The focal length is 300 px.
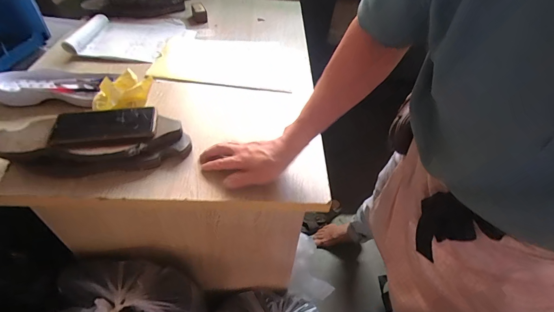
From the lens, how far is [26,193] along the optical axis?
1.606ft

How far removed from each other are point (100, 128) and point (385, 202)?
568 mm

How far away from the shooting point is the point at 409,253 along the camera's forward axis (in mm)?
575

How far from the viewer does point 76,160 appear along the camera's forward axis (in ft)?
1.620

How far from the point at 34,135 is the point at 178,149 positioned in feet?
0.759

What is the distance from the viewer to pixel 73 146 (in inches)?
19.48

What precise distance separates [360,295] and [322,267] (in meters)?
0.167

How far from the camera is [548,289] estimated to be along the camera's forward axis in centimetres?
41.3

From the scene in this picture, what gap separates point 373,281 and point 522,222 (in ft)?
3.153

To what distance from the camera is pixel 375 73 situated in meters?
0.450

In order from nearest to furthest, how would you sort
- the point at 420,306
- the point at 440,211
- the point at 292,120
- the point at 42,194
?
the point at 440,211, the point at 42,194, the point at 420,306, the point at 292,120

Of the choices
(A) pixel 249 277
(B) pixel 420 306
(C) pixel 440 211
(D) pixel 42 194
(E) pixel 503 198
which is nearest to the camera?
(E) pixel 503 198

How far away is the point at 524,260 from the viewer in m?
0.395

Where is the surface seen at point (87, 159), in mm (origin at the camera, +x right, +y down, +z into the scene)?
(-308, 6, 493)

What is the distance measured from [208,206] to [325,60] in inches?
53.78

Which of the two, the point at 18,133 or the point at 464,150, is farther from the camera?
the point at 18,133

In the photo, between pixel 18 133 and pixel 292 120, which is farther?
pixel 292 120

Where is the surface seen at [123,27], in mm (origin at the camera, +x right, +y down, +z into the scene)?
(-444, -372, 876)

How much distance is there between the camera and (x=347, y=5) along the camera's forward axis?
156.0 cm

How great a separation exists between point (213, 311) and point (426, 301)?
0.543m

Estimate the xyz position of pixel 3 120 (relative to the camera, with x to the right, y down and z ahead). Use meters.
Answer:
(-0.546, -0.070, 0.605)

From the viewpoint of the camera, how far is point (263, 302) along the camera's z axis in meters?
0.842

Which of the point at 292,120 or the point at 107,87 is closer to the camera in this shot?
the point at 107,87
